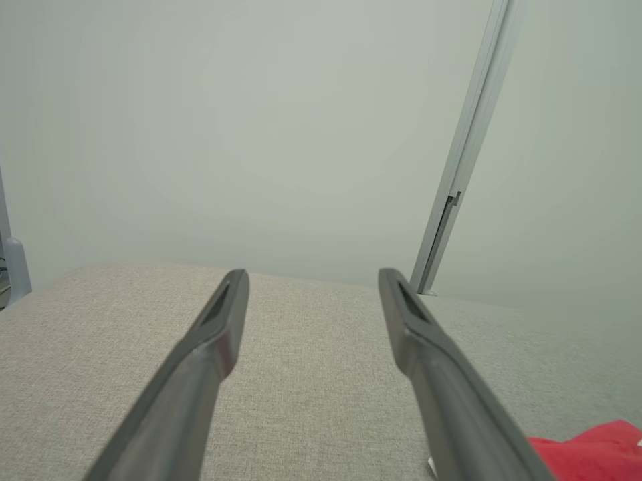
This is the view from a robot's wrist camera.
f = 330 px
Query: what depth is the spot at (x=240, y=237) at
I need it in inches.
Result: 29.8 inches
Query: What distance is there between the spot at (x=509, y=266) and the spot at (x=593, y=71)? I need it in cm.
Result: 46.9 centimeters
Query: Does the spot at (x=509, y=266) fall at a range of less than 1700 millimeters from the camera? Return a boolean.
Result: true
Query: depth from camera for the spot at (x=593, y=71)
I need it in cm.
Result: 66.3 centimeters
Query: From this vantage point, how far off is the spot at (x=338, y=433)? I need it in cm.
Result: 25.8 centimeters
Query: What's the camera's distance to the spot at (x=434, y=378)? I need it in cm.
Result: 7.0 centimeters
